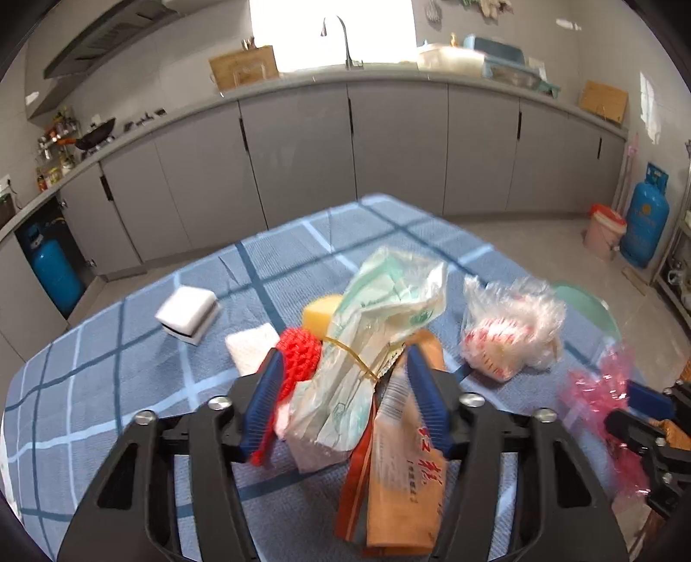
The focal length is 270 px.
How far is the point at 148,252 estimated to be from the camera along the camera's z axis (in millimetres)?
1179

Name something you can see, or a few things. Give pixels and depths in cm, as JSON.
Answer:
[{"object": "white-green bag", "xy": [380, 320], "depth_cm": 14.3}]

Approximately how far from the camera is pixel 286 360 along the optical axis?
0.567ft

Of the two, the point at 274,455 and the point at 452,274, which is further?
the point at 452,274

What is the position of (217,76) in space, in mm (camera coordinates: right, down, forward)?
(-678, -1122, 1000)

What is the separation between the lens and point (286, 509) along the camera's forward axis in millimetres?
128

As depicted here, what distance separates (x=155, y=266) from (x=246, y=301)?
1365 mm

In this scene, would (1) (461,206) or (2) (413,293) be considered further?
(1) (461,206)

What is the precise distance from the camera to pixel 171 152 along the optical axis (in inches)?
34.60

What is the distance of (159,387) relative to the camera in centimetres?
20.1

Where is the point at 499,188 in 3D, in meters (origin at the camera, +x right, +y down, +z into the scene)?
(0.812, -0.492, 1.141)

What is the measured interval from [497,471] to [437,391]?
3.8 cm

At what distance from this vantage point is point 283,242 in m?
0.364

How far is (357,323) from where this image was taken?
14.0 cm

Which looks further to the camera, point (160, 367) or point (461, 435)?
point (160, 367)

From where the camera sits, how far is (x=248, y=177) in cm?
102.4

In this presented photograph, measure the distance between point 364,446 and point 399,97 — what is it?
44.14 inches

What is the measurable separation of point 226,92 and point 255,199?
1.629 ft
